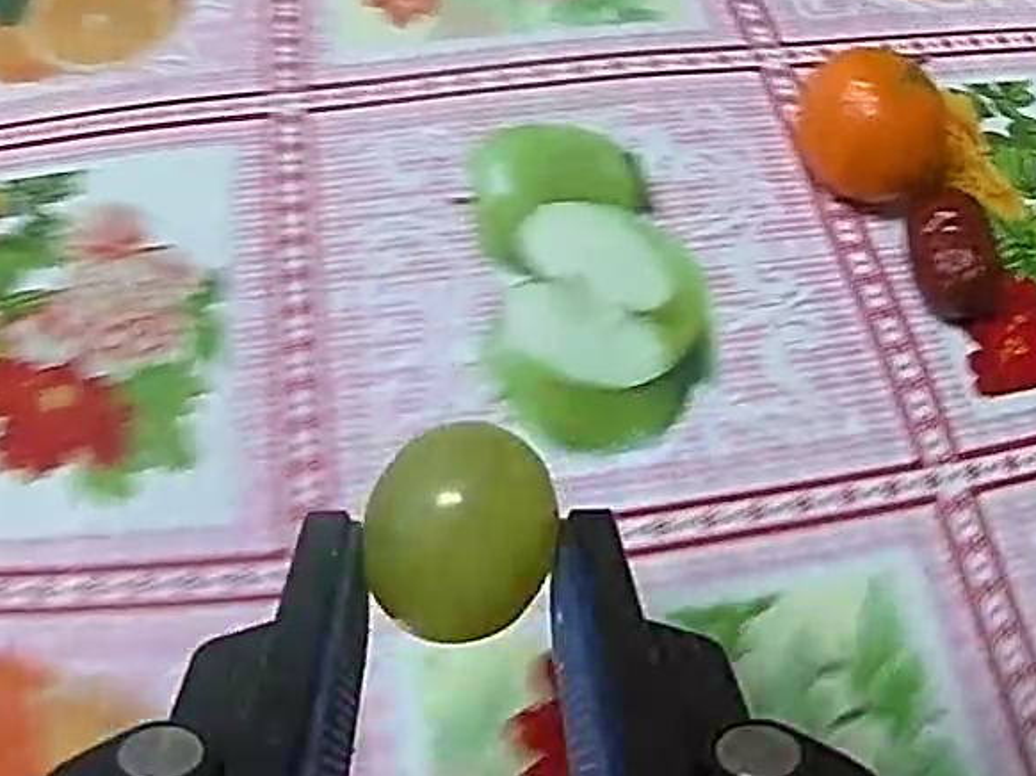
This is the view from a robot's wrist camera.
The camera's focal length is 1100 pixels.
Query: If the small dark red fruit at pixel (951, 250) and the green grape at pixel (461, 552) swapped places, would the small dark red fruit at pixel (951, 250) end up closer to the camera than it is now?
(1) no
(2) yes
Result: (2) yes
Query: If the green grape at pixel (461, 552) started tipping sideways toward the small dark red fruit at pixel (951, 250), which side of the green grape at pixel (461, 552), left or right as the camera sees it, would need a brace?
(1) left
(2) right
Result: (2) right
Query: Assuming they are the same real size, which would fill more of this camera's frame, the small dark red fruit at pixel (951, 250) or the green grape at pixel (461, 552)?
(1) the green grape
(2) the small dark red fruit
Result: (1) the green grape
